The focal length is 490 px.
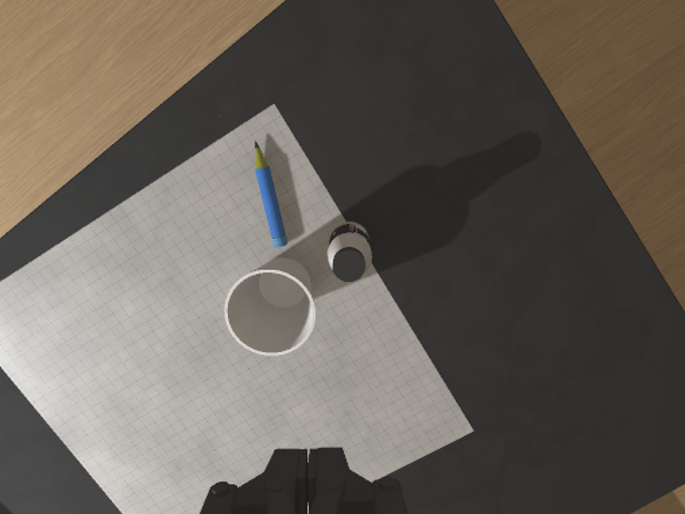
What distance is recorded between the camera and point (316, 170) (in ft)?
1.742

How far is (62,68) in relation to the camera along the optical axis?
109.3 cm

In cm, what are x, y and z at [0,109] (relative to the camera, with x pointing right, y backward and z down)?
(-77.8, -111.8, -33.5)

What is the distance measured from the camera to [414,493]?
0.626 metres

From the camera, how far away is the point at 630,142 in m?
1.108

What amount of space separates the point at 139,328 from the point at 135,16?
0.804 metres

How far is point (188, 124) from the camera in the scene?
522 millimetres

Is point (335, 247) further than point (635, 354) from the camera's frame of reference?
No

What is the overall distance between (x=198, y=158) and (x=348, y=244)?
20.0 cm

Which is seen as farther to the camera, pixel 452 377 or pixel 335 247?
pixel 452 377

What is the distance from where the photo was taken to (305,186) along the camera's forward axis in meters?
0.535

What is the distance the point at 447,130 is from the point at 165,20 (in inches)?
32.68

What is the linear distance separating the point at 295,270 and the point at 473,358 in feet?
0.797

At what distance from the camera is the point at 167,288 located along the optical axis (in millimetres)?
566

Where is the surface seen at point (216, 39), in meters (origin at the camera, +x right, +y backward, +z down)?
(-0.276, -1.073, -0.475)

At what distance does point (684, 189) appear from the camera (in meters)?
1.131
